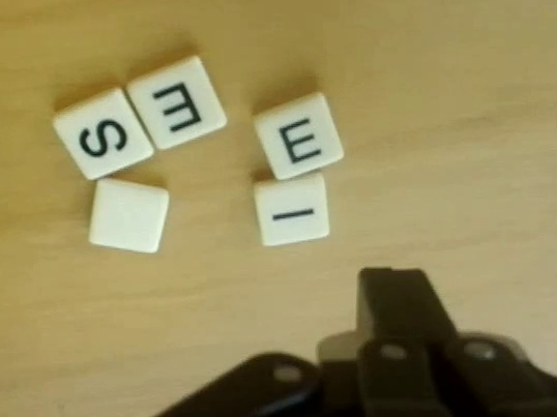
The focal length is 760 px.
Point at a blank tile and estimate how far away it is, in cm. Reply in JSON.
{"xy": [129, 214], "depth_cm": 19.7}
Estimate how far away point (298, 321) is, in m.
0.231
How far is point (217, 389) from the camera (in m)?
0.115
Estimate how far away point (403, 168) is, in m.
0.203
